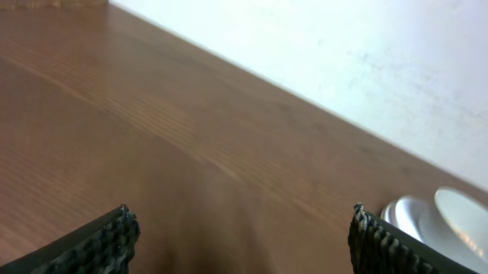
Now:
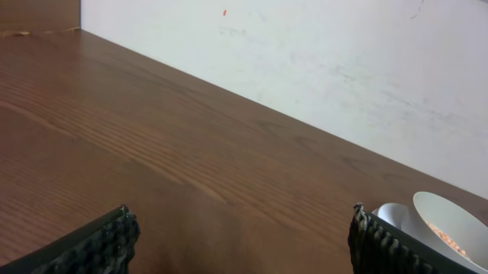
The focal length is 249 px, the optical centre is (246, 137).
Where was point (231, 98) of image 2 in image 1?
[253, 81]
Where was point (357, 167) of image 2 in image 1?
[377, 160]
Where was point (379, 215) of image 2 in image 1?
[396, 210]
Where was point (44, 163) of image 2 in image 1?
[76, 133]
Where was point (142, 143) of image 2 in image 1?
[167, 120]
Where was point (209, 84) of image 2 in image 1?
[232, 64]
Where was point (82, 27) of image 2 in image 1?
[110, 2]
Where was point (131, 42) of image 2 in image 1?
[157, 18]
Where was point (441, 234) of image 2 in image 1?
[459, 233]
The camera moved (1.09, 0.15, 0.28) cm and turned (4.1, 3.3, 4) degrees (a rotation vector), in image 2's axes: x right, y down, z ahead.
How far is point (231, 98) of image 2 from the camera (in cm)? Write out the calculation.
Same point in image 1: (253, 81)
Lens distortion: small
With the camera's turn undone = (253, 81) rotated by (-4.1, -3.3, -4) degrees = (235, 100)
Shift in x = 235 − 231 = 4 px, too small to triangulate
Depth by eye ≈ 59.8 cm
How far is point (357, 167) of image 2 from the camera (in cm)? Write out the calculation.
Same point in image 1: (377, 160)
Lens distortion: small
With the camera's turn undone = (377, 160) rotated by (-4.1, -3.3, -4) degrees = (362, 169)
Shift in x = 362 − 357 = 5 px, too small to triangulate
Depth by eye ≈ 52.5 cm
